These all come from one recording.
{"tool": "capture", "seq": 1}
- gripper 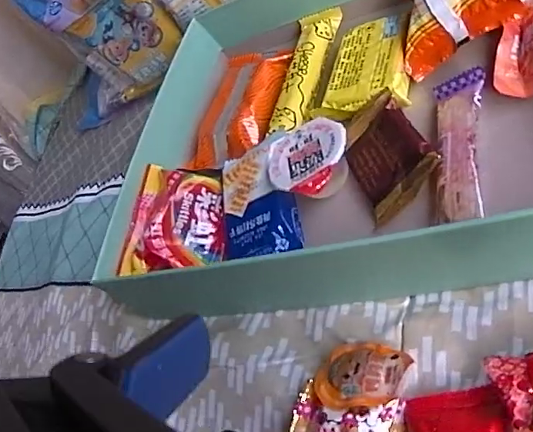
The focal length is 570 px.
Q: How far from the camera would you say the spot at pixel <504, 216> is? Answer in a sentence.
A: The estimated depth of the spot at pixel <504, 216> from the camera is 19.9 cm.
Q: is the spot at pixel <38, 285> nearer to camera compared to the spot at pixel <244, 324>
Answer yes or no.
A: no
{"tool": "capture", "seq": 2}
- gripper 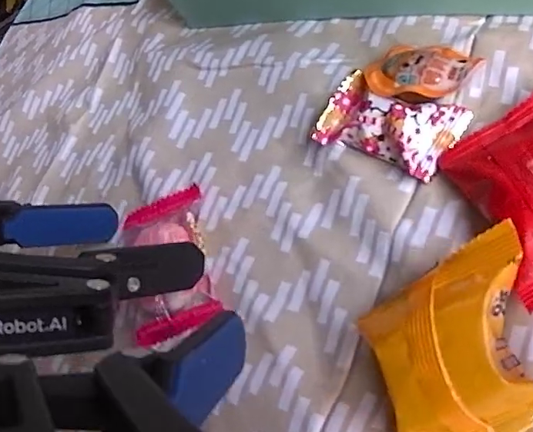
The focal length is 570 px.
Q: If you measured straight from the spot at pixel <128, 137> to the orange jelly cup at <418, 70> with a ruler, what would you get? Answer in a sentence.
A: The spot at pixel <128, 137> and the orange jelly cup at <418, 70> sit about 17.3 cm from each other.
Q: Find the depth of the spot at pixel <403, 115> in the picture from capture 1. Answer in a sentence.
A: The picture puts the spot at pixel <403, 115> in the picture from capture 1 at a depth of 30.8 cm.
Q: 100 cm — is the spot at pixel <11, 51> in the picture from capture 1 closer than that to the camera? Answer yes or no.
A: yes
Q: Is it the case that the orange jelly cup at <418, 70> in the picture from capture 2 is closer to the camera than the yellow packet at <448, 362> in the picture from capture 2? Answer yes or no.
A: no
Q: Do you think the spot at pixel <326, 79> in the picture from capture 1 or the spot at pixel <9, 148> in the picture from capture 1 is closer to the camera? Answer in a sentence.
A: Of the spot at pixel <326, 79> in the picture from capture 1 and the spot at pixel <9, 148> in the picture from capture 1, nearest the camera position is the spot at pixel <326, 79> in the picture from capture 1.
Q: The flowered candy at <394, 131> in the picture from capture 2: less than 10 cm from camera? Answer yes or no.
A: no
